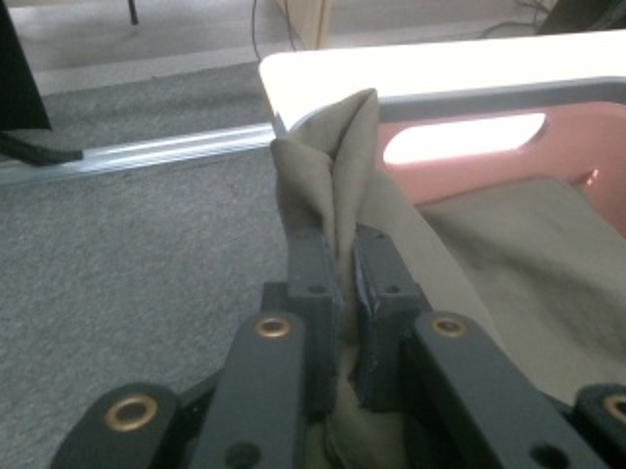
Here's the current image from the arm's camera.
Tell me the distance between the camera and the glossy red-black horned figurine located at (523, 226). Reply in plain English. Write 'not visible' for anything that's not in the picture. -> not visible
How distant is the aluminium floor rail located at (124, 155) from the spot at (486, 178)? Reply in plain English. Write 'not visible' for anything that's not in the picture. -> About 107.4 centimeters.
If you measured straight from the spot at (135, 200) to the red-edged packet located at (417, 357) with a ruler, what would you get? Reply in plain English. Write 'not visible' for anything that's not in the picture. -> not visible
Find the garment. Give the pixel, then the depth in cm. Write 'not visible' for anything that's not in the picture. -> (515, 264), 20.1 centimeters
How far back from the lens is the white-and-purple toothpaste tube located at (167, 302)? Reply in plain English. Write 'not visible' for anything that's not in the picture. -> not visible
